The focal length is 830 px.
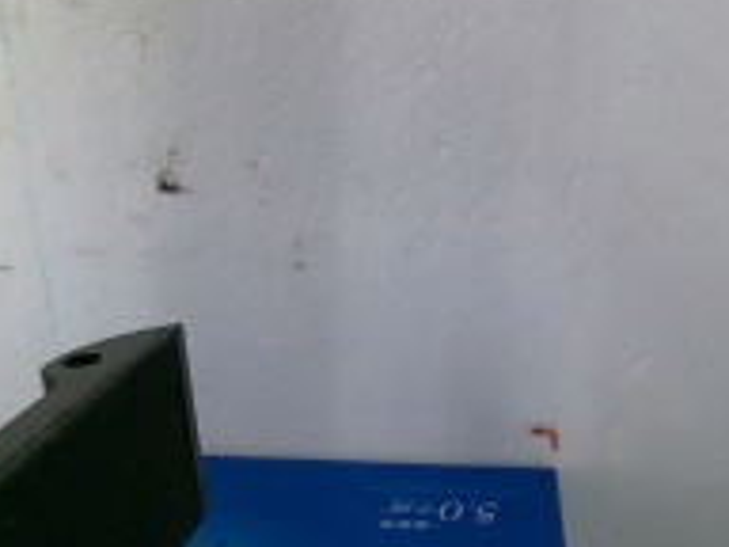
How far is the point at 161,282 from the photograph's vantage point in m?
0.26

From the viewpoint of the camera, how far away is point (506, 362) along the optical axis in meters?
0.25

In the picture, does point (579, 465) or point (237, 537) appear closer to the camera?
point (237, 537)

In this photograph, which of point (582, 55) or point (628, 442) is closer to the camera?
point (582, 55)

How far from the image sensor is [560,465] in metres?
0.26

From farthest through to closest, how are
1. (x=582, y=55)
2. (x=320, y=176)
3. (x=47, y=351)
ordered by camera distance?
(x=47, y=351) → (x=320, y=176) → (x=582, y=55)

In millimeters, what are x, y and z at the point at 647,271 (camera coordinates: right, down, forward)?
(84, -1, 235)

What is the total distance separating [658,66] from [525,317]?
8.1cm

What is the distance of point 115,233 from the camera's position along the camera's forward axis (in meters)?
0.26

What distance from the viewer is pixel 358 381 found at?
25.8cm

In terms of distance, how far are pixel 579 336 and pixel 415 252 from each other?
55 mm

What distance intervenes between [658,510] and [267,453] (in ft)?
0.42

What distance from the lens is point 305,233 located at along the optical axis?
0.25 meters

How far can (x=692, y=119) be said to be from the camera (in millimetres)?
222

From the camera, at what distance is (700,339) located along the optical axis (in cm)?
23.8

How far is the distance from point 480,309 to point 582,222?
4.0 centimetres

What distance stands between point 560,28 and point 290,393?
13.4 cm

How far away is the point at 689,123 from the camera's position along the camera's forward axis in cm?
22.2

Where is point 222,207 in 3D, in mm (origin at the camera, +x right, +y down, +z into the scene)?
(-39, -18, 250)

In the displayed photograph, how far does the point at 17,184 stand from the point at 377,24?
0.369 feet

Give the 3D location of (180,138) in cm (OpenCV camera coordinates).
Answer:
(-4.9, -3.7, 24.6)

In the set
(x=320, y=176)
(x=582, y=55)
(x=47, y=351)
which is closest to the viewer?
(x=582, y=55)
